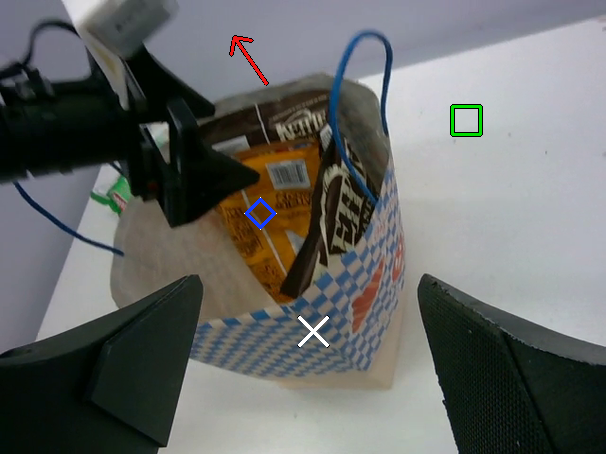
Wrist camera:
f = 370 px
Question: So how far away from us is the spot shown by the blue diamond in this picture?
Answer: 41.9 centimetres

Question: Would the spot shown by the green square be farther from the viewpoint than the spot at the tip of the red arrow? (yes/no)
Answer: no

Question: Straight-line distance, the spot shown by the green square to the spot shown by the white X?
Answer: 46.0 centimetres

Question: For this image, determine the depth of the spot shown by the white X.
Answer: 27.8 centimetres

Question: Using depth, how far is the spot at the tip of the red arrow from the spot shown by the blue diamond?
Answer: 45.9 centimetres

